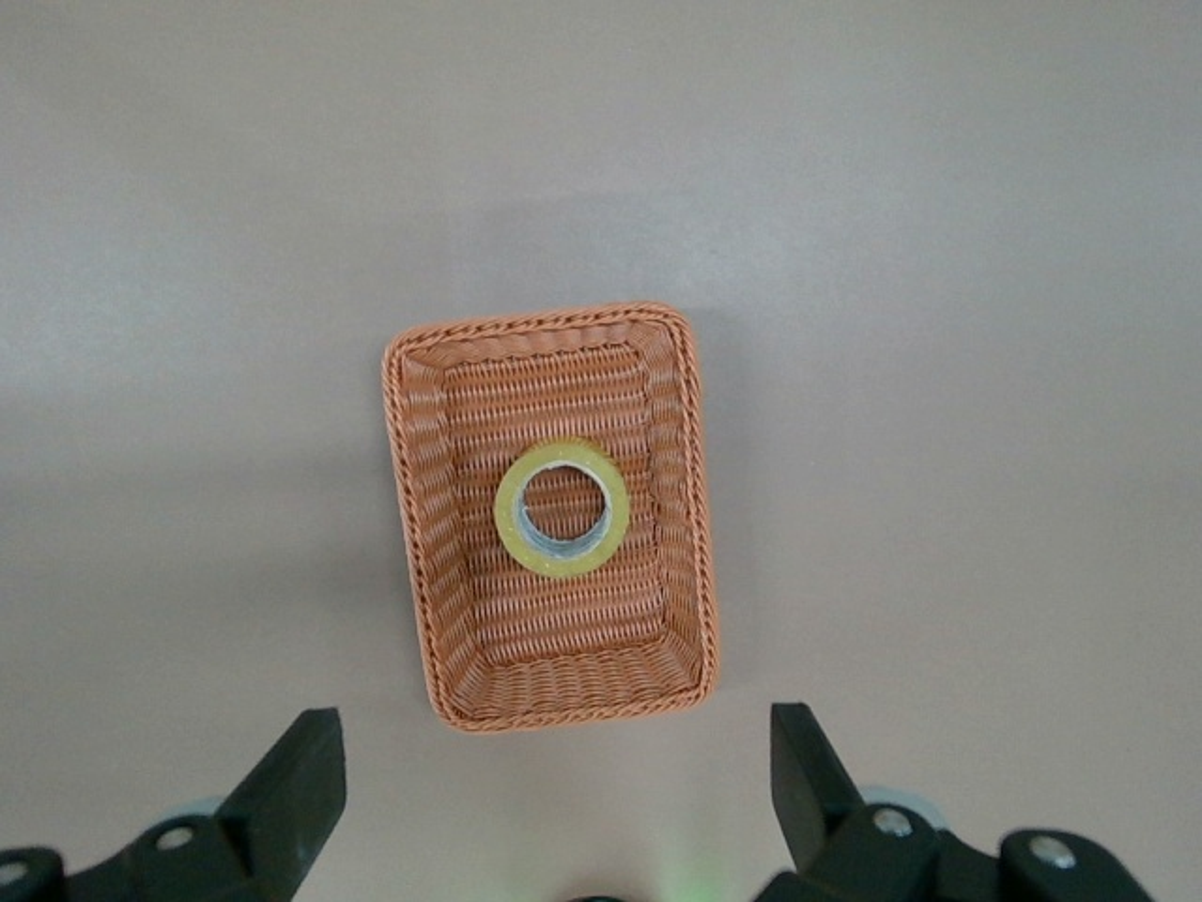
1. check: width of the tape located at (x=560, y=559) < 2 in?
No.
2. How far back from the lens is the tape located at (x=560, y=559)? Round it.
24 in.
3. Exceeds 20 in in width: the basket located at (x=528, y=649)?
No.
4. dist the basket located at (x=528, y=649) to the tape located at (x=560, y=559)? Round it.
4 in.
